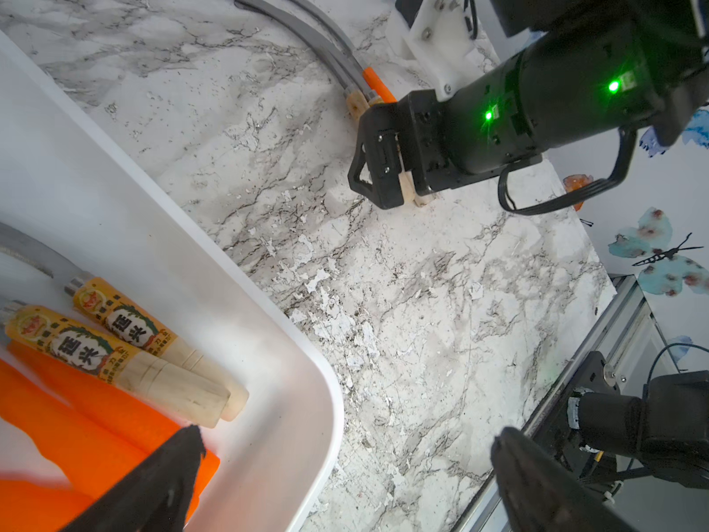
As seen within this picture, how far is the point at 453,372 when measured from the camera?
33.5 cm

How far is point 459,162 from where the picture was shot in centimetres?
20.8

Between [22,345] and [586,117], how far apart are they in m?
0.33

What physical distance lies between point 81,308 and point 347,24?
399 mm

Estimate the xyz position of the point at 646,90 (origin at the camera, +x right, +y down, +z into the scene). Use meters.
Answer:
(0.120, -0.067, 0.129)

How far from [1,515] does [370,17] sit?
54.2 centimetres

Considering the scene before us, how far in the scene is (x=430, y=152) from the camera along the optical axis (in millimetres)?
208

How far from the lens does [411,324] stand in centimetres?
32.3

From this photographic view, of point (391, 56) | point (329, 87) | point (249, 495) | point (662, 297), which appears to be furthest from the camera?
point (662, 297)

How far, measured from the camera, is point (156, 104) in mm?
249

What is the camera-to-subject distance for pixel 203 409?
0.18 metres

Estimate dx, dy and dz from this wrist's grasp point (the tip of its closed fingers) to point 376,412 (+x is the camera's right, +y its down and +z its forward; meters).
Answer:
(0.025, 0.079, 0.188)

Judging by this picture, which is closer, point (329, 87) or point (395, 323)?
point (395, 323)

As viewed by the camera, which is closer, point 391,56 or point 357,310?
point 357,310

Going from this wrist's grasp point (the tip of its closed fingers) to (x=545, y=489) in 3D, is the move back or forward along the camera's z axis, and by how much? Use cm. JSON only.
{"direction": "back", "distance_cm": 3.0}

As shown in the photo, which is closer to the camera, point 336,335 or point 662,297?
point 336,335

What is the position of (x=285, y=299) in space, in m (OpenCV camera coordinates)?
(-0.063, 0.028, 0.265)

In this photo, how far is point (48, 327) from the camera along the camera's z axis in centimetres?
16.4

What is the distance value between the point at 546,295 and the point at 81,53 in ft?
1.89

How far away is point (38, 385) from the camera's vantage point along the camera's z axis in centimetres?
16.6

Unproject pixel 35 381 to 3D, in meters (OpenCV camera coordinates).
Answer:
(-0.190, 0.064, 0.166)

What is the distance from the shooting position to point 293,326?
0.624 feet

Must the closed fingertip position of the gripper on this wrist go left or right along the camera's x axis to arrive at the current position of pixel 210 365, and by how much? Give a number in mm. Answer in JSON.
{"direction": "left", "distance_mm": 99}

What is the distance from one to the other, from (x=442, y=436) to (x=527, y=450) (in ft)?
0.89

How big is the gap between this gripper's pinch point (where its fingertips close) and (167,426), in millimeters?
157

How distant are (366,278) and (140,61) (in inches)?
10.66

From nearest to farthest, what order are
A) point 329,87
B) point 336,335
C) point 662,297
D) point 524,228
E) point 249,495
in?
point 249,495
point 336,335
point 329,87
point 524,228
point 662,297
